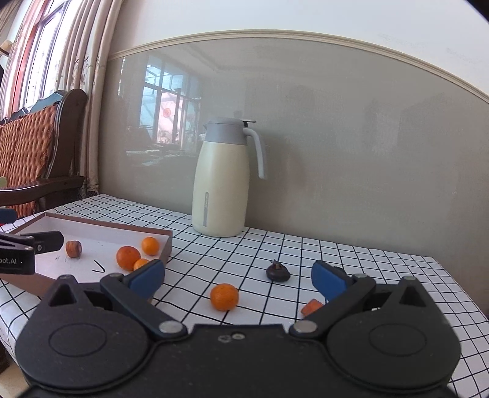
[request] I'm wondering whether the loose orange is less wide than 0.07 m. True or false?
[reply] True
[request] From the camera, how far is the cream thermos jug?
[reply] 0.500 m
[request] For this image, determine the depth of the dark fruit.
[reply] 0.376 m
